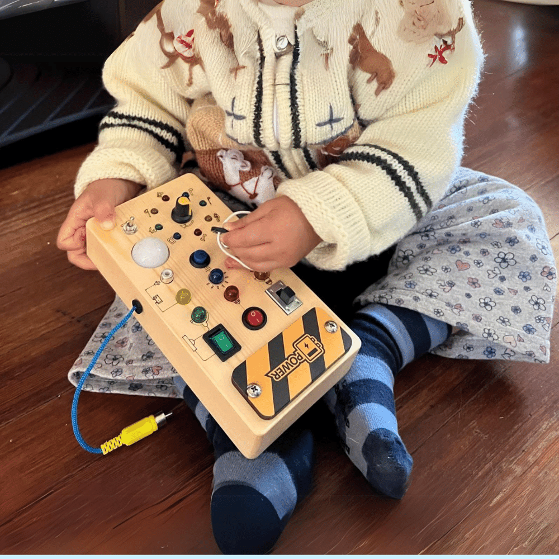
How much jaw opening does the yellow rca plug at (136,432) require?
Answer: 12 millimetres
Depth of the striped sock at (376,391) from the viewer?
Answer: 528 millimetres
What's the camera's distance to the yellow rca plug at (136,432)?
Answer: 539 millimetres
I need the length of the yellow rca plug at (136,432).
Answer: 54 millimetres
